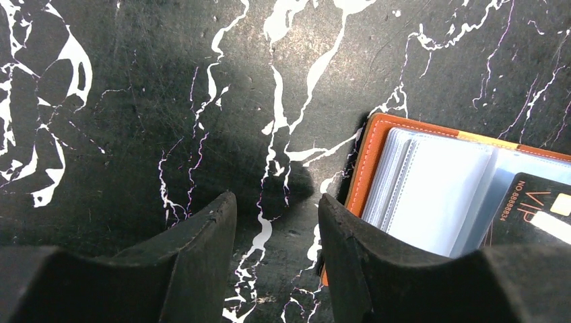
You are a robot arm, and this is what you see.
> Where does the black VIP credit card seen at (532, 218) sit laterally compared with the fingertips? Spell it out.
Five inches right
